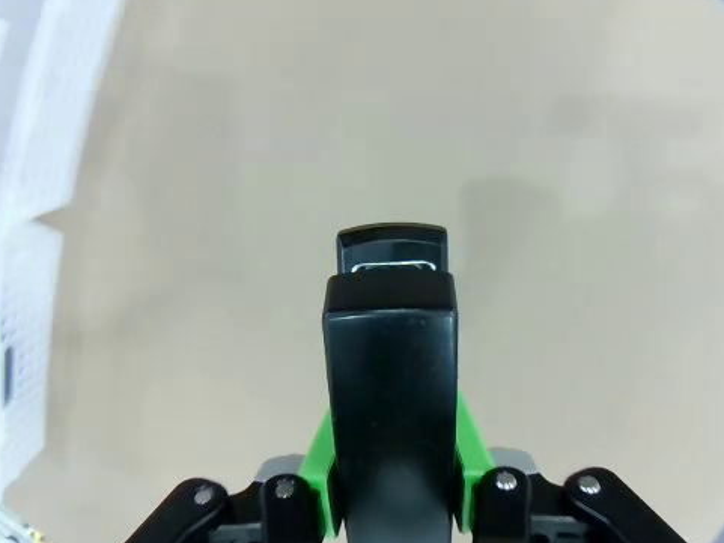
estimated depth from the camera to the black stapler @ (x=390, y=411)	5 in
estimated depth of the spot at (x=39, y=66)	9 in
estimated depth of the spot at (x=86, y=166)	13 in
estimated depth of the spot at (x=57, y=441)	15 in
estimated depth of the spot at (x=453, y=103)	11 in
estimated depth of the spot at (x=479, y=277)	12 in
